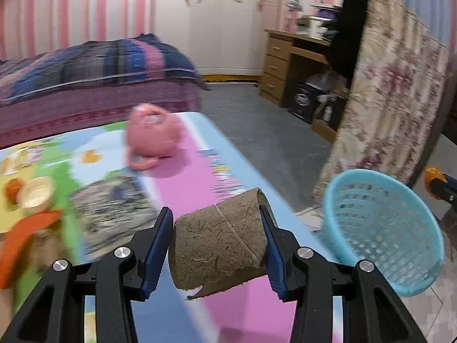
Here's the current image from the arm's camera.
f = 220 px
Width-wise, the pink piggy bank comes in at 8.4cm.
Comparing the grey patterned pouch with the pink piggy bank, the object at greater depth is the pink piggy bank.
